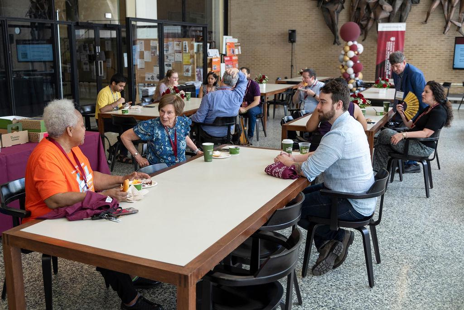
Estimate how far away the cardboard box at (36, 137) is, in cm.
413.3
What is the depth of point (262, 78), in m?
9.578
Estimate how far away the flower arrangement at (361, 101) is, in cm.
607.0
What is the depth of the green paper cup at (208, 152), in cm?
348.6
